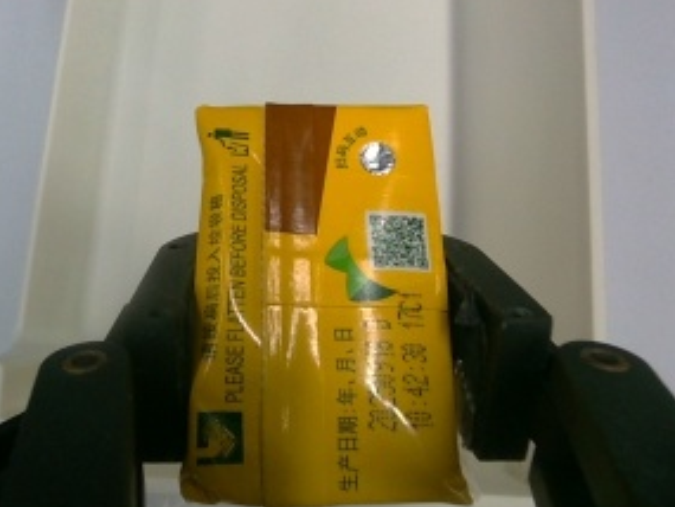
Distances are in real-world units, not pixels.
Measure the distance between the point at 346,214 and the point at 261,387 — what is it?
0.03 metres

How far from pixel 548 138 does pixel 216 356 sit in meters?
0.17

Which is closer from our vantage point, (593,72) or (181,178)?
(593,72)

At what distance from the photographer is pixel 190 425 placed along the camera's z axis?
7.3 cm

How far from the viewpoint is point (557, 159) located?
19.7cm

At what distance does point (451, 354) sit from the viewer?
0.271 ft

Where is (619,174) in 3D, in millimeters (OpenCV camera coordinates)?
(147, -41, 285)

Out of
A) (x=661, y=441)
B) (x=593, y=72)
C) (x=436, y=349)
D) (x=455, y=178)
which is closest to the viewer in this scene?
(x=661, y=441)

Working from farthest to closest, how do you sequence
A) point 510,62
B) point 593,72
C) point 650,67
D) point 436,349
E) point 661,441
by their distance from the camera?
point 650,67
point 510,62
point 593,72
point 436,349
point 661,441

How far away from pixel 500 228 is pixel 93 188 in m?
0.18

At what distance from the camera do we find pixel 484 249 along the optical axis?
24.0 cm

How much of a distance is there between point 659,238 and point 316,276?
264 mm

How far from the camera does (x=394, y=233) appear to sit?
0.273 feet

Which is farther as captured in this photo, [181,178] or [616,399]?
[181,178]

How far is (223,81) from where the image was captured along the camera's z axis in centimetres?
25.5

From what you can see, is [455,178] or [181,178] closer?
[181,178]

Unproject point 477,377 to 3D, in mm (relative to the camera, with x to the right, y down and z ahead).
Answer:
(21, 19, 80)

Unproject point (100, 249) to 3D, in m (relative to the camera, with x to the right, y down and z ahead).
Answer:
(-0.109, -0.002, 0.228)

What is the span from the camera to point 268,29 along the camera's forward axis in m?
0.27

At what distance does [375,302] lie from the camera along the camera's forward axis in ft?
0.26

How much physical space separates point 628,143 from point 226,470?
290mm

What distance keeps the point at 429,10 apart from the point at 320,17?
5.9 centimetres

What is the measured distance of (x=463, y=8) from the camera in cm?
28.0
